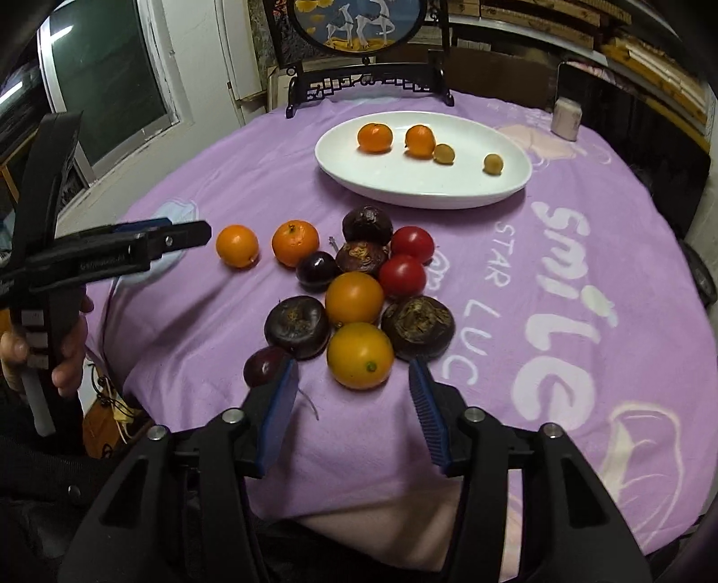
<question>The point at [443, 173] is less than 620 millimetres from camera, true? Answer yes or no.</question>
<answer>yes</answer>
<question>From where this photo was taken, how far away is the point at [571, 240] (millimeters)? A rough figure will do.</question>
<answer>206</answer>
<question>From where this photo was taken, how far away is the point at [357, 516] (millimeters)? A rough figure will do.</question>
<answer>101</answer>
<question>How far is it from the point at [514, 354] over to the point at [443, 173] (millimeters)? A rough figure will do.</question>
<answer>216</answer>
